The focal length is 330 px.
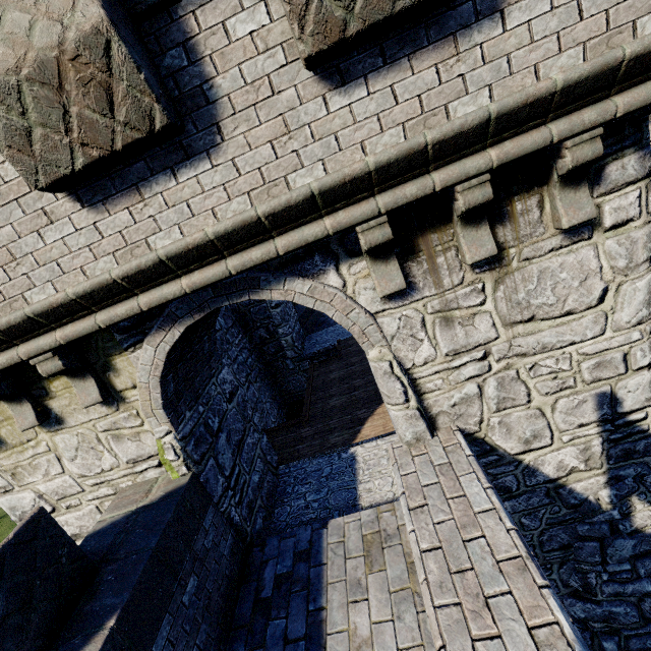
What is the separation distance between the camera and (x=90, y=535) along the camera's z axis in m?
4.11

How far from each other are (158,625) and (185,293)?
11.0 feet

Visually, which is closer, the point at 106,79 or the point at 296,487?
the point at 106,79

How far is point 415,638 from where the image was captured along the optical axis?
11.0 ft

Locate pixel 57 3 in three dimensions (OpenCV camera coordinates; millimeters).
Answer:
(-1764, -2119, 2143)

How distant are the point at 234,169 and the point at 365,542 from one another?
16.0 feet

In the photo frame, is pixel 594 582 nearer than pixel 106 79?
No

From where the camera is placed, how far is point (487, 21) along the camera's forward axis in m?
2.55

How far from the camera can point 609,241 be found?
355 cm

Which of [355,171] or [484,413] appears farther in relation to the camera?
[484,413]

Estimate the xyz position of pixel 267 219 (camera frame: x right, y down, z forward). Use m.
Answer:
(-0.55, -1.00, 3.06)

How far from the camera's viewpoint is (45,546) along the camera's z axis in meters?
3.13

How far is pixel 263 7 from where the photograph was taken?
2.54m

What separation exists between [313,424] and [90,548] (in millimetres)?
5051

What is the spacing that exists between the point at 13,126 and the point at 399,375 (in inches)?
164

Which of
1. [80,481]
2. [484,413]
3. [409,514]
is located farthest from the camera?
[80,481]

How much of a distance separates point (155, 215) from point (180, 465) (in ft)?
10.8

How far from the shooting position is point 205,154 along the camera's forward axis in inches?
114

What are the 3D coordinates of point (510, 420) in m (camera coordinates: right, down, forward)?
(2.47, 1.27, 4.35)

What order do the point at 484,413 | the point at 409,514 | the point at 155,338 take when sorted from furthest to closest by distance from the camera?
1. the point at 484,413
2. the point at 155,338
3. the point at 409,514

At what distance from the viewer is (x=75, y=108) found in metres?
2.45

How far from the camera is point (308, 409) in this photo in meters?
8.89

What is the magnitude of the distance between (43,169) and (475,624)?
4.95 m
